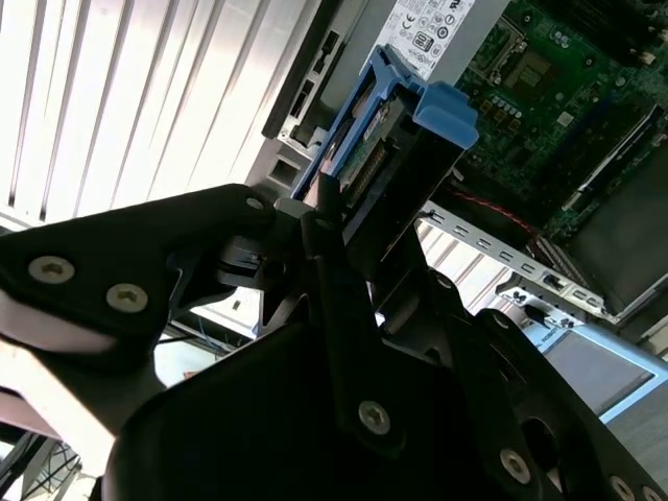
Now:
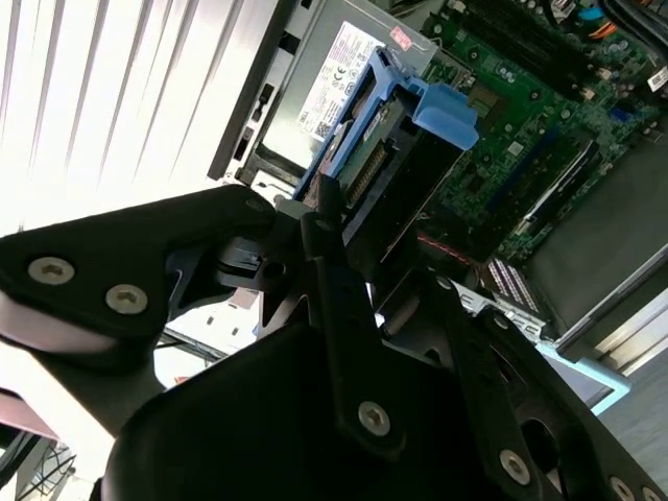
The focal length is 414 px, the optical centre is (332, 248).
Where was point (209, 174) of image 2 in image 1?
[263, 132]
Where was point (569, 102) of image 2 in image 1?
[625, 69]
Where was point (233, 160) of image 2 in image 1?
[289, 117]
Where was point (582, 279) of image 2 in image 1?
[639, 252]
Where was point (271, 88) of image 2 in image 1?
[336, 36]
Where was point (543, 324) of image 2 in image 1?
[600, 299]
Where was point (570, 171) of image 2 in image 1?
[631, 138]
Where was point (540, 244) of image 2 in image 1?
[585, 221]
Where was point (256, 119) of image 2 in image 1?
[317, 71]
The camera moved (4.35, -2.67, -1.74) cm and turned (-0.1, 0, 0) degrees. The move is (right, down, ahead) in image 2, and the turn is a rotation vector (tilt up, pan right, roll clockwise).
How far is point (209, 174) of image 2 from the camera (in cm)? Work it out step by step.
Same point in image 1: (263, 132)
Lens distortion: small
Without the rotation = (263, 132) rotated by (0.1, 0, 0) degrees = (263, 131)
Parallax in x = 263 - 209 = 54 px
Pixels from centre = 263 - 332 = -69 px
Depth = (focal length · move right - pixels from centre · move ahead) / parallax = (414 · 4.35 - (-69) · (-1.74)) / 54 = (1800.9 - 120.06) / 54 = 1680.84 / 54 = 31.1 cm
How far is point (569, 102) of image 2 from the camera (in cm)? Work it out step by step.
Same point in image 1: (625, 69)
Lens distortion: small
Without the rotation = (625, 69) rotated by (0.1, 0, 0) degrees = (625, 68)
Parallax in x = 625 - 569 = 56 px
Pixels from centre = 625 - 332 = 293 px
Depth = (focal length · move right - pixels from centre · move ahead) / parallax = (414 · 4.35 - 293 · (-1.74)) / 56 = (1800.9 - (-509.82)) / 56 = 2310.72 / 56 = 41.3 cm
